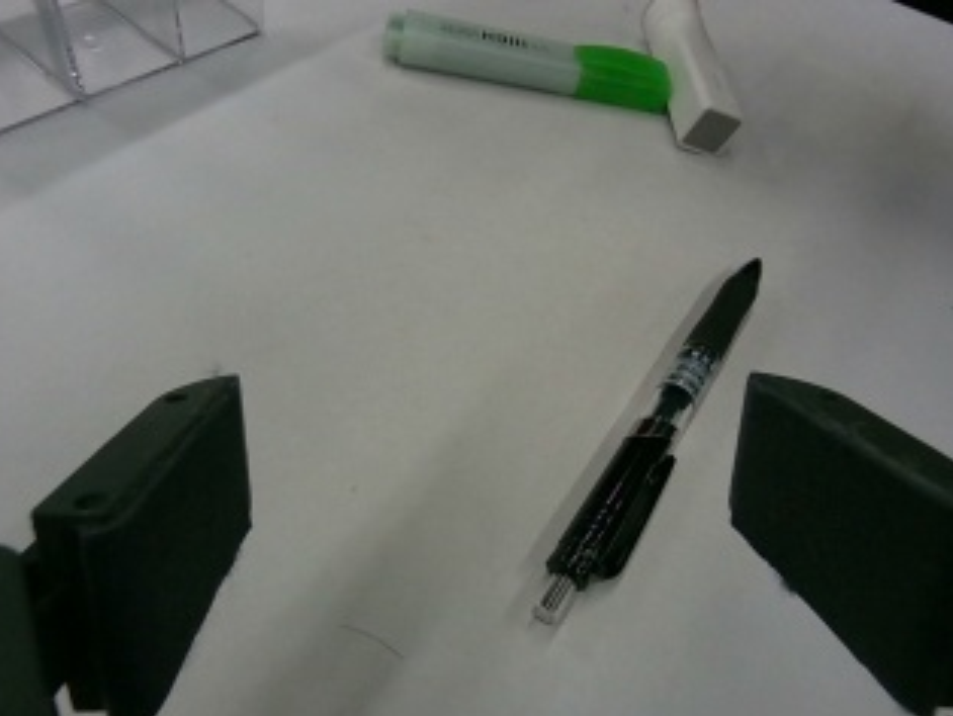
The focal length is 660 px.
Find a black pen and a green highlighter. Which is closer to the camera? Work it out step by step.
Black pen: pixel (599, 541), depth ≈ 15.8 cm
Green highlighter: pixel (617, 77), depth ≈ 27.3 cm
Compare the depths: 15.8 < 27.3
Closer to the camera: black pen
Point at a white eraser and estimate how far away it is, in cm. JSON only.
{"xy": [702, 104], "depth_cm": 25.6}
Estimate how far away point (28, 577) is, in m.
0.064
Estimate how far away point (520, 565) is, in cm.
15.8
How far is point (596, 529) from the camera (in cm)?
15.9
